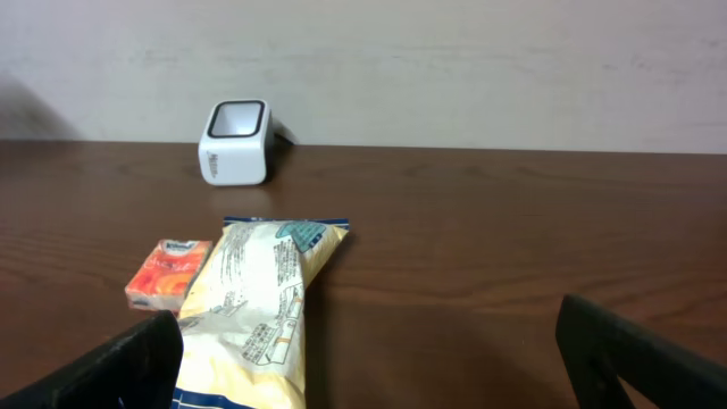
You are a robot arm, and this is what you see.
1. For the orange packet, what's the left/right correction for the gripper?
left 17 centimetres
